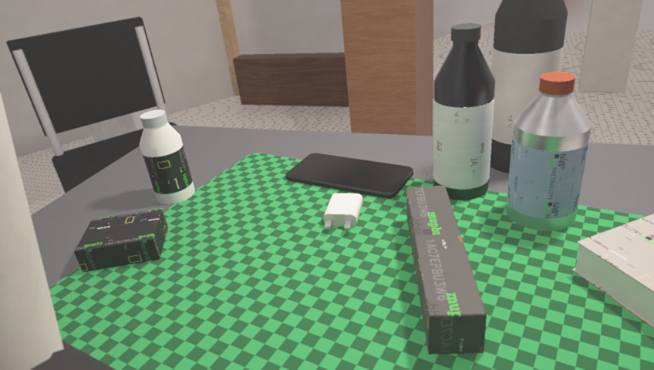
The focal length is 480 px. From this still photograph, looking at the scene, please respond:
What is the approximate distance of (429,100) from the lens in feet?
6.76

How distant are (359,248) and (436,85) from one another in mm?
194

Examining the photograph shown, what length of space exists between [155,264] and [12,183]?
33.4 cm

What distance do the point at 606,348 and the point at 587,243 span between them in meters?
0.10

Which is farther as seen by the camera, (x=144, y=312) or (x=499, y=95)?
(x=499, y=95)

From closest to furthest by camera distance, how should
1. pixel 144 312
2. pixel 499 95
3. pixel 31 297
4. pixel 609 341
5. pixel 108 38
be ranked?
pixel 31 297
pixel 609 341
pixel 144 312
pixel 499 95
pixel 108 38

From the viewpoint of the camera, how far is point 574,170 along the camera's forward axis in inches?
18.10

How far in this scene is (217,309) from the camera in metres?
0.44

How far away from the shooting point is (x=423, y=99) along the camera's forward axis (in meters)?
1.91

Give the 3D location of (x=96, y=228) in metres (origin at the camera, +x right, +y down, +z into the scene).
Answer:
(-0.255, 0.048, 0.532)

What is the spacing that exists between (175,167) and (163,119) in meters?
0.06

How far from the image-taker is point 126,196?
657 millimetres

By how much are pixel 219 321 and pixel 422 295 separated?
17.8cm

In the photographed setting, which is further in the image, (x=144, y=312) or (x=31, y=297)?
(x=144, y=312)

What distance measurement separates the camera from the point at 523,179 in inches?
18.90

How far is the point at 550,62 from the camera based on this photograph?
1.749 ft

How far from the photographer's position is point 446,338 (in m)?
0.36

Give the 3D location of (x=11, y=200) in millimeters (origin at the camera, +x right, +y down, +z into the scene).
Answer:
(-124, 6, 190)

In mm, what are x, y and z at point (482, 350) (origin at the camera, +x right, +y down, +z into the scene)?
(118, 125, 363)

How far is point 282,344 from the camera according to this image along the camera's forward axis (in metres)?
0.39

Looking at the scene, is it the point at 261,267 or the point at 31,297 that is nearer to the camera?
the point at 31,297

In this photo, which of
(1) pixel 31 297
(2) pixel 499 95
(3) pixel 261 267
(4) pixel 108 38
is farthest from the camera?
(4) pixel 108 38

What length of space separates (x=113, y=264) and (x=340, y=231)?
0.803ft
